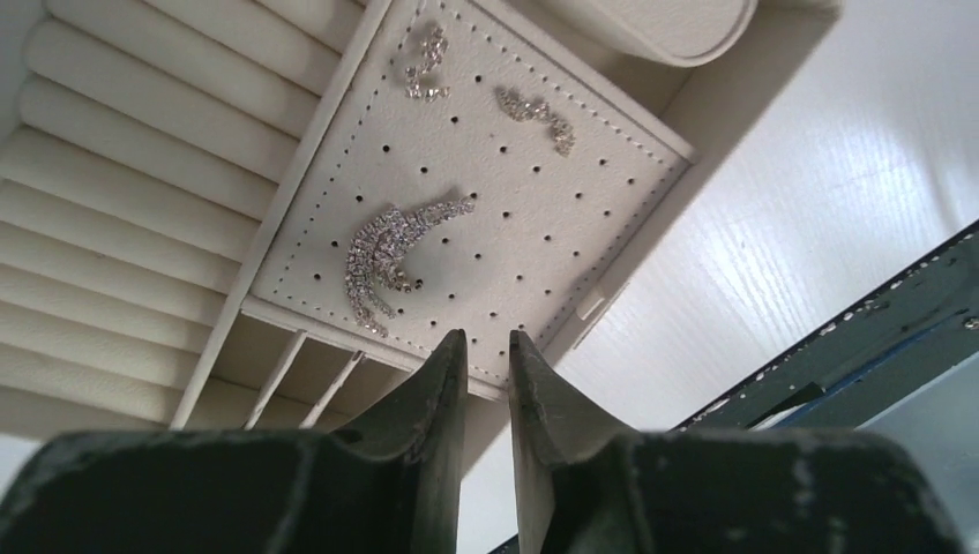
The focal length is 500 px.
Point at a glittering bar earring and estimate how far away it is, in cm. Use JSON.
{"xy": [524, 110], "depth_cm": 13.5}
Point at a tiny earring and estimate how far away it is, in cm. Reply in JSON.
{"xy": [436, 43], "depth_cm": 12.2}
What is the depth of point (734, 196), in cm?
25.6
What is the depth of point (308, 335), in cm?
15.8
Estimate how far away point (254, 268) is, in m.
0.14
